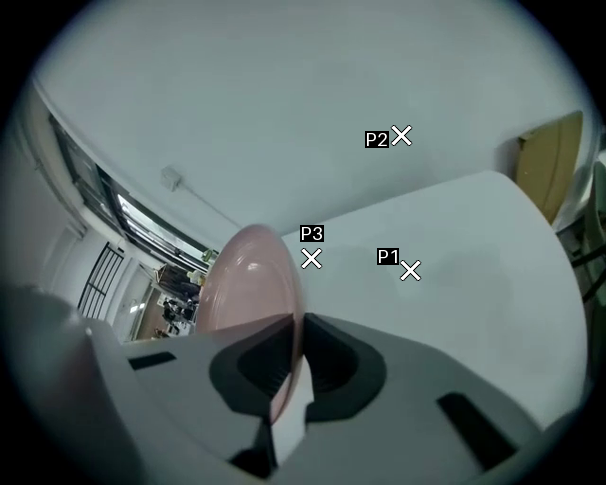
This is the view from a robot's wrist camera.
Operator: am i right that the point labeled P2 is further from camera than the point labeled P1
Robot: yes
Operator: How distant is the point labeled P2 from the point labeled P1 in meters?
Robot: 0.316
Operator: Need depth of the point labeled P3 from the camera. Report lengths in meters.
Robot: 0.364
